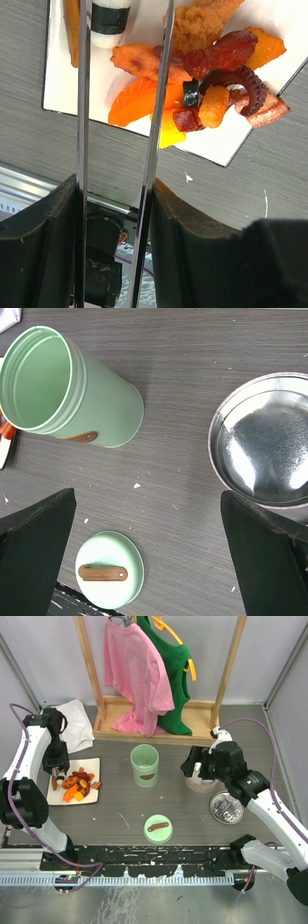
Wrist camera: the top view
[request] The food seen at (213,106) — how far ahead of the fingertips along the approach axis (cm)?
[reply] 7.1 cm along the approach axis.
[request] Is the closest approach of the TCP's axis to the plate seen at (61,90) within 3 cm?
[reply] No.
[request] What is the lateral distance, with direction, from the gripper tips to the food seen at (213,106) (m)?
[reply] Roughly 0.075 m right.
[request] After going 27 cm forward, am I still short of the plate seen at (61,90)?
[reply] No.
